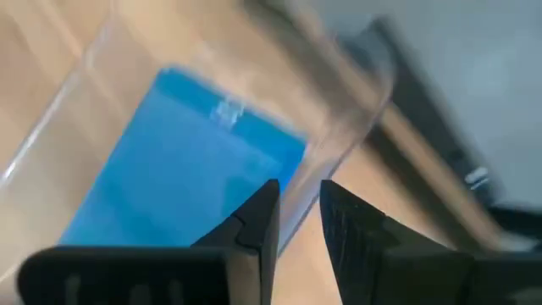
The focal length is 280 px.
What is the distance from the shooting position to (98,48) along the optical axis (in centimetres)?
25.5

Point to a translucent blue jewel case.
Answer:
(187, 161)

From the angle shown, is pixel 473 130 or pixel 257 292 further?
pixel 473 130

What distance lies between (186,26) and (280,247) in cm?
21.2

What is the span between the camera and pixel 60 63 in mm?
257

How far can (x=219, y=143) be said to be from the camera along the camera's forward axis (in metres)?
0.207

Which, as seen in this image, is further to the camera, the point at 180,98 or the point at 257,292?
the point at 180,98

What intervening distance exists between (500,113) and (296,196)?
17.5 cm

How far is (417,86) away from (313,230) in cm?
14.5

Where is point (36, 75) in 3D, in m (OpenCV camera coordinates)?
(-0.220, -0.073, 0.258)

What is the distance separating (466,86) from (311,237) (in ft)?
0.576

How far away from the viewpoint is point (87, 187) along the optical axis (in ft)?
0.798

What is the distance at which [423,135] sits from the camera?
22.2 cm

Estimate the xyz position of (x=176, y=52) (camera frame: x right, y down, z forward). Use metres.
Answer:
(-0.084, -0.091, 0.249)

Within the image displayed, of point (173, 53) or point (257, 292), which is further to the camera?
point (173, 53)

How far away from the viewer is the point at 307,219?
22.5 centimetres

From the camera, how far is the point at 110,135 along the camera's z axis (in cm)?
24.6

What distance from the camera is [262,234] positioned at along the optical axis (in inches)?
2.66
